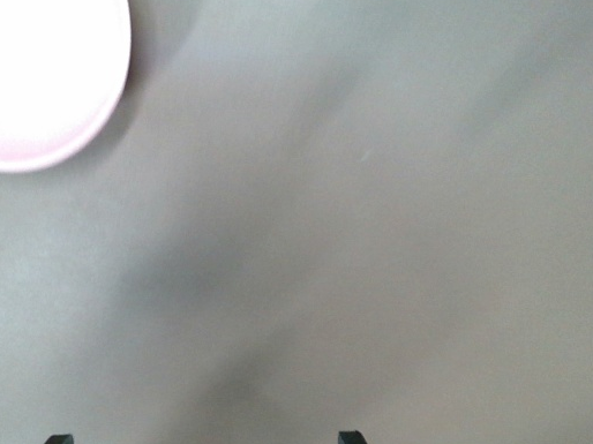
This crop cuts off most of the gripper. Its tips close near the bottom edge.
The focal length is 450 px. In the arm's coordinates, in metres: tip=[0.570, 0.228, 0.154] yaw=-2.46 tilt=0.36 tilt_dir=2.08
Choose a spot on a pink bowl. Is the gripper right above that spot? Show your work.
Pink bowl: pixel (6, 83)
Where the gripper would land: (234, 257)
Gap right in the image ≈ -0.126 m
Gap up in the image ≈ 0.111 m
Image right, in the arm's axes = (cos(yaw), sin(yaw)) = (cos(-2.46), sin(-2.46)) = (-0.777, -0.630)
Image up, in the arm's axes = (-sin(yaw), cos(yaw)) = (0.630, -0.777)
Move = gap right × image right + gap up × image up = -0.126 × (-0.777, -0.630) + 0.111 × (0.630, -0.777) = (0.168, -0.007) m
Goal = tip + move = (0.570, 0.228) + (0.168, -0.007) = (0.738, 0.221) m
Length of the move = √(0.168² + (-0.007)²) = 0.168 m
Lined up (within 0.02 m)? 0.168 ≥ 0.02, so no
